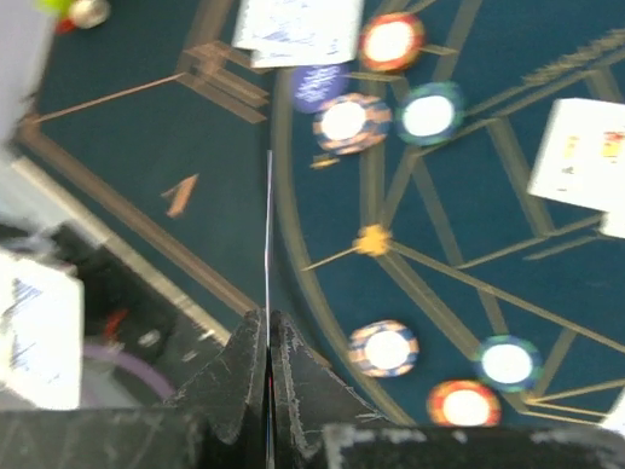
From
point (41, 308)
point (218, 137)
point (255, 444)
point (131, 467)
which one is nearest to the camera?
point (131, 467)

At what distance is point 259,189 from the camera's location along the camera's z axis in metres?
0.466

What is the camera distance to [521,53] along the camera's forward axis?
0.364 m

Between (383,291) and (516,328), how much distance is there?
0.321ft

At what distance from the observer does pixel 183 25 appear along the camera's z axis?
0.503 metres

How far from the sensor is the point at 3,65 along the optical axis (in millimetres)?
629

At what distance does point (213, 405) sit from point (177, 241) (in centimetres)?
45.1

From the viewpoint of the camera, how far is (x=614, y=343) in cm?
34.1

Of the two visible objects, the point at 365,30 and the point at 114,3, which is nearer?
the point at 365,30

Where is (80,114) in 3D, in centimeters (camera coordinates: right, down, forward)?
(-26.2, -13.5, 57.8)

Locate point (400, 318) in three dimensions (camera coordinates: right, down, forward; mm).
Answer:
(67, 65, 406)

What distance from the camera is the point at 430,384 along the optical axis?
39.6 centimetres

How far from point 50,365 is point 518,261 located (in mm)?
296

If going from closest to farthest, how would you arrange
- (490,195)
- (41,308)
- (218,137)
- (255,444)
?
(255,444) → (41,308) → (490,195) → (218,137)

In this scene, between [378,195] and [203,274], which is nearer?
[378,195]

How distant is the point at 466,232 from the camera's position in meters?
0.383

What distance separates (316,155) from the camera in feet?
1.433

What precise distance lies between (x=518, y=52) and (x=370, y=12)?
114mm

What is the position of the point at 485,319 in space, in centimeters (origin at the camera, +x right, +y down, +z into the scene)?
(12.1, 6.0, 37.7)

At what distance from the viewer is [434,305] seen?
15.51 inches

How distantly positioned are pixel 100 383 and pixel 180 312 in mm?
152

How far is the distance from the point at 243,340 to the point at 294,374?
0.023 metres

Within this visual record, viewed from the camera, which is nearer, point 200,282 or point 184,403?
point 184,403
